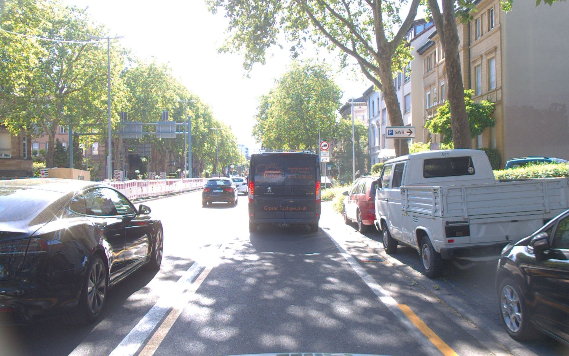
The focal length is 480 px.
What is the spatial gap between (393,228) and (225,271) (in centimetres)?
348

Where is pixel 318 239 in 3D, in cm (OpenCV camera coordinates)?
(71, 151, 1182)

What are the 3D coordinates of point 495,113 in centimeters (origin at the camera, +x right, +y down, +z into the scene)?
(1286, -364, 2982)

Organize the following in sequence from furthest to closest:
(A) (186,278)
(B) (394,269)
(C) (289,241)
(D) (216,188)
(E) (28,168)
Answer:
(E) (28,168), (D) (216,188), (C) (289,241), (B) (394,269), (A) (186,278)

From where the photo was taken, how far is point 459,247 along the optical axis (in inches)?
255

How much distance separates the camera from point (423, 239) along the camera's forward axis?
25.3 feet

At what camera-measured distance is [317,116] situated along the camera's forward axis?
221 ft

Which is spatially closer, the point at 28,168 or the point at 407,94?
the point at 407,94

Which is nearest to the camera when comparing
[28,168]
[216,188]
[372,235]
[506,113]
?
[372,235]

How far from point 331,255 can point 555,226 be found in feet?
19.1

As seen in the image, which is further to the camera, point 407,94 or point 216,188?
point 407,94

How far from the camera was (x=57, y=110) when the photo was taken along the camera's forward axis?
41783 mm

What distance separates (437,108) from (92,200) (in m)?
33.7

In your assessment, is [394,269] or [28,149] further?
[28,149]

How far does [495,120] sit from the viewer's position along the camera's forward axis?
29.8 metres

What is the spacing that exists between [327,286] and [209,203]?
20.0 m

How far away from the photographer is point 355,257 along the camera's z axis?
9.36 m

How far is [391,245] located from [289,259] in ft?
7.01

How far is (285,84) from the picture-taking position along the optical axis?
69481 millimetres

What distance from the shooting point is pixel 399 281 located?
279 inches

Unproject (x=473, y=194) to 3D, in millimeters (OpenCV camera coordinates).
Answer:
(2516, 252, 6530)

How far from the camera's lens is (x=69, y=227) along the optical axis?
15.3ft

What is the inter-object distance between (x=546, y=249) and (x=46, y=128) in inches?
1865
